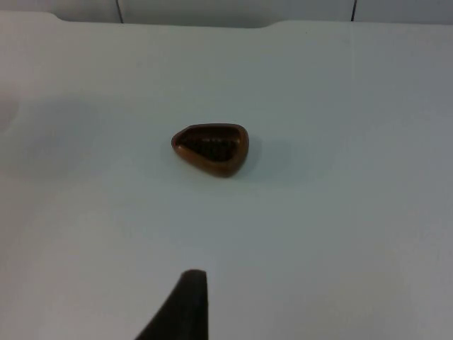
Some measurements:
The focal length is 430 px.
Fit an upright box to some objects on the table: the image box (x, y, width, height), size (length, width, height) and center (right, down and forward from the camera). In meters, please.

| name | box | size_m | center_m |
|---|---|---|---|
| brown wooden bowl | [171, 123, 78, 54] | [0.090, 0.069, 0.024] | [-0.019, -0.024, 0.524] |

